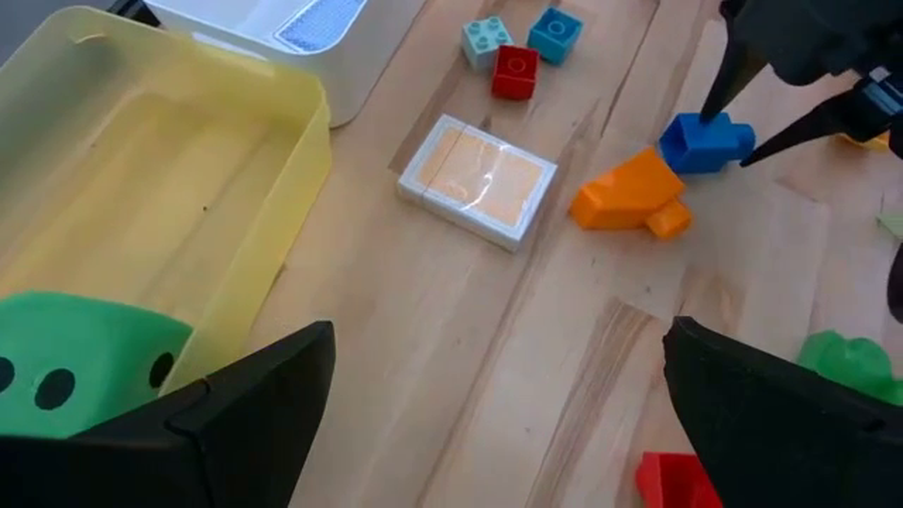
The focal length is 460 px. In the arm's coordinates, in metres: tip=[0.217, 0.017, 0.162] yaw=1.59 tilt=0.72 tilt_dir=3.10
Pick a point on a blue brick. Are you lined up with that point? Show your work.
Blue brick: at (706, 141)
Going straight down, the gripper lands at: (457, 397)
Gap right in the picture ≈ 0.170 m
Gap up in the picture ≈ 0.167 m
Picture right, in the arm's axes = (cos(yaw), sin(yaw)) = (cos(1.59), sin(1.59)) = (-0.019, 1.000)
Picture up, in the arm's axes = (-sin(yaw), cos(yaw)) = (-1.000, -0.019)
Move = gap right × picture right + gap up × picture up = 0.170 × (-0.019, 1.000) + 0.167 × (-1.000, -0.019) = (-0.170, 0.167) m
New position = tip + move = (0.217, 0.017) + (-0.170, 0.167) = (0.047, 0.184) m
Distance to move = √((-0.170)² + 0.167²) = 0.238 m
Lined up (within 0.02 m)? 0.238 ≥ 0.02, so no
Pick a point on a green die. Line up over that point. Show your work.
Green die: at (71, 352)
Going straight down, the gripper lands at: (457, 397)
Gap right in the picture ≈ -0.171 m
Gap up in the picture ≈ 0.011 m
Picture right, in the arm's axes = (cos(yaw), sin(yaw)) = (cos(1.59), sin(1.59)) = (-0.019, 1.000)
Picture up, in the arm's axes = (-sin(yaw), cos(yaw)) = (-1.000, -0.019)
Move = gap right × picture right + gap up × picture up = -0.171 × (-0.019, 1.000) + 0.011 × (-1.000, -0.019) = (-0.008, -0.171) m
New position = tip + move = (0.217, 0.017) + (-0.008, -0.171) = (0.209, -0.154) m
Distance to move = √((-0.008)² + (-0.171)²) = 0.171 m
Lined up before moving (within 0.02 m)? 0.171 ≥ 0.02, so no
